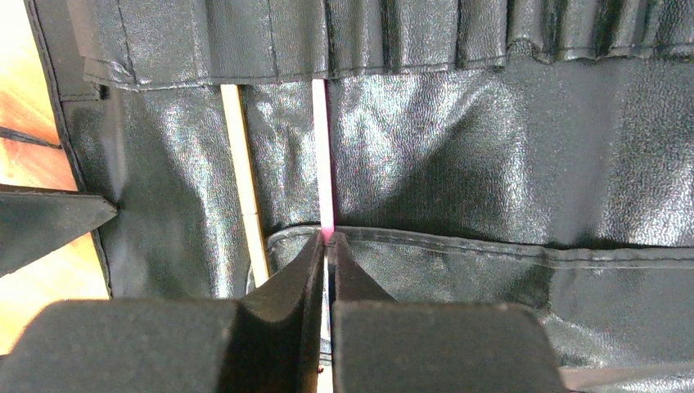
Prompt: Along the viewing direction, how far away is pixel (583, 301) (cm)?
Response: 13.1 cm

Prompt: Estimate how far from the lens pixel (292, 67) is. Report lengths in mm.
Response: 134 mm

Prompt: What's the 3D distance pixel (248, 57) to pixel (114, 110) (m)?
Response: 0.076 m

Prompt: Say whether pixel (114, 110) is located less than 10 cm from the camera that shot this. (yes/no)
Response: No

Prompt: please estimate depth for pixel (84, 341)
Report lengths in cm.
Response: 3.1 cm

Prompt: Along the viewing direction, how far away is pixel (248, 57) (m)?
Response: 0.139 m

